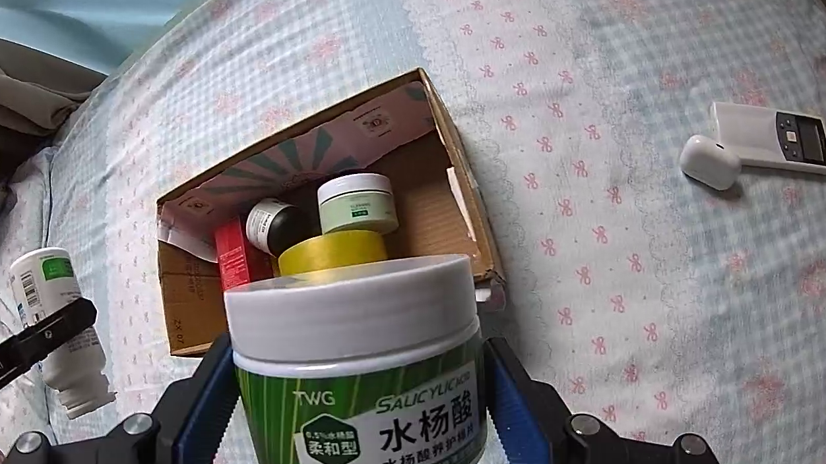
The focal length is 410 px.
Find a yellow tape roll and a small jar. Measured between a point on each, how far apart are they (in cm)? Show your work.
Yellow tape roll: at (342, 248), depth ≈ 31.4 cm
Small jar: at (359, 200), depth ≈ 33.8 cm
Gap in the image plane ≈ 4.2 cm
Depth gap = 33.8 − 31.4 = 2.4 cm
Distance = √(gap in the image plane² + depth gap²) = √(4.2² + 2.4²) = 4.8 cm
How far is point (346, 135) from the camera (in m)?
0.35
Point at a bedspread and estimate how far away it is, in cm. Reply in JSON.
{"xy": [576, 0], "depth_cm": 33.1}
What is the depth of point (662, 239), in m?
0.28
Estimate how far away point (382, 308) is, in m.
0.08
